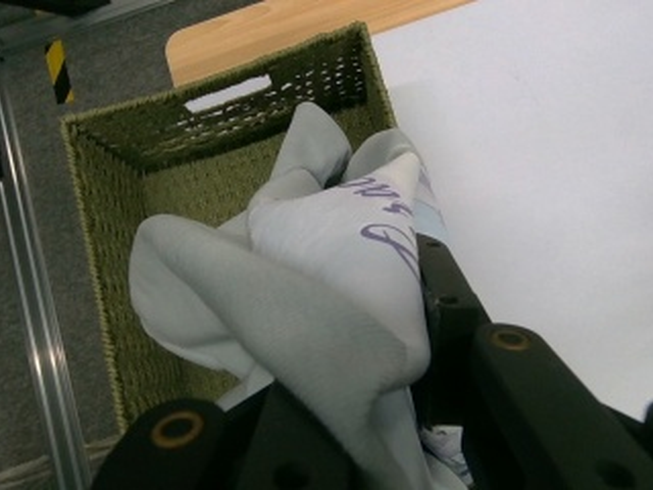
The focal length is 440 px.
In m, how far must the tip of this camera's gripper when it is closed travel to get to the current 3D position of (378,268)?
0.03

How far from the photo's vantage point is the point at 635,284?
402 millimetres

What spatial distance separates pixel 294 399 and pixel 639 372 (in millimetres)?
447

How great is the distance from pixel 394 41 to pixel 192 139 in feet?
0.76

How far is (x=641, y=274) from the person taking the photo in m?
0.40

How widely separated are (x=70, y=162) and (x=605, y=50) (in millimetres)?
507

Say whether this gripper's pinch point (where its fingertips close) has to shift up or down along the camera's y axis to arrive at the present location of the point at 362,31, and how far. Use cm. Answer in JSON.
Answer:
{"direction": "up", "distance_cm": 17.4}

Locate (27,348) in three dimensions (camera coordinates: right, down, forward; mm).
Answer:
(-779, 269, 1178)

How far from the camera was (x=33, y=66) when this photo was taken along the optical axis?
1264 mm

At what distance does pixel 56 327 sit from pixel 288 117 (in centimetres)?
103.0

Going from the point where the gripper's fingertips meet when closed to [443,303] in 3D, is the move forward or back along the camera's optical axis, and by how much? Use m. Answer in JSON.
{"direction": "back", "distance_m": 0.031}

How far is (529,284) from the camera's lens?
16.31 inches

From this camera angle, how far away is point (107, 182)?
0.40 metres

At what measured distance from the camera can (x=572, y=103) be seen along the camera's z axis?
43.2 centimetres

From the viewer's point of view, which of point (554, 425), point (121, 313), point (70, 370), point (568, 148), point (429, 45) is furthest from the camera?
point (70, 370)

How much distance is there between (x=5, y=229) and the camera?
1.22 meters

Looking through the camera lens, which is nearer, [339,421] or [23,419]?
[339,421]

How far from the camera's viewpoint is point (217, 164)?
1.520 feet

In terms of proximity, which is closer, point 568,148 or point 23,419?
point 568,148

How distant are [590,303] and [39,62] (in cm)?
147.0

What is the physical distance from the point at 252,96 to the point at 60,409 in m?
1.11

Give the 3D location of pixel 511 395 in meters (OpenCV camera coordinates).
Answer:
(0.025, 0.021, 0.060)

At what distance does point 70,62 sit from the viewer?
1250 millimetres

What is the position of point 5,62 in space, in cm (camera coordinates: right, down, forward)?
(-90.7, -51.7, 127.8)

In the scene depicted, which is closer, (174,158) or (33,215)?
(174,158)

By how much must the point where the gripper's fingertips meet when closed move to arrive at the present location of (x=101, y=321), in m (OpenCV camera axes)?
(-0.181, 0.049, 0.222)

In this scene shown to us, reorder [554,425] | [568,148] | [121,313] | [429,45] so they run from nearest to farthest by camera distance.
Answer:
[554,425] < [121,313] < [568,148] < [429,45]
